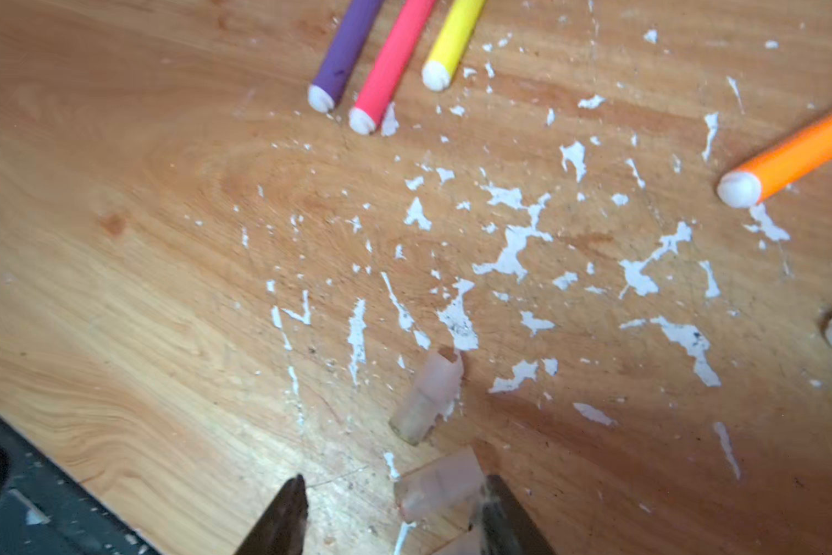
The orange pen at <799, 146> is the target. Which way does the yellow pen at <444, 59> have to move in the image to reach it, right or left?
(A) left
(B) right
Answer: (B) right
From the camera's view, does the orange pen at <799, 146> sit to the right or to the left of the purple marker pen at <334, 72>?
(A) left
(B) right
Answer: (B) right
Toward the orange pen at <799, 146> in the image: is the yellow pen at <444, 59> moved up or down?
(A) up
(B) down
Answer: (B) down
